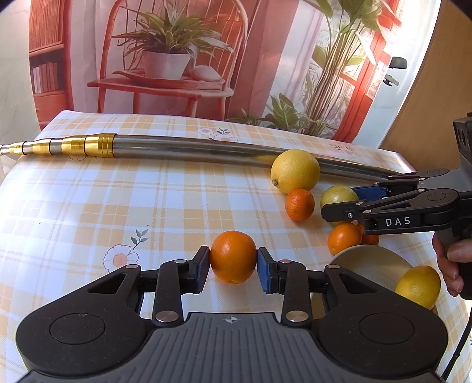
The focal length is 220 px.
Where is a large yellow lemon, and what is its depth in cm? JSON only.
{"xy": [295, 169], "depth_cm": 23.5}
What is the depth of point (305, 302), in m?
0.067
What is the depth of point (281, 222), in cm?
23.4
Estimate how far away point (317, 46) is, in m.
0.507
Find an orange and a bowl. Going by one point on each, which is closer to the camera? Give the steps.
Orange: pixel (233, 252), depth: about 13.9 cm
Bowl: pixel (377, 264), depth: about 19.6 cm
Depths: 13.9 < 19.6
Closer to the camera: orange
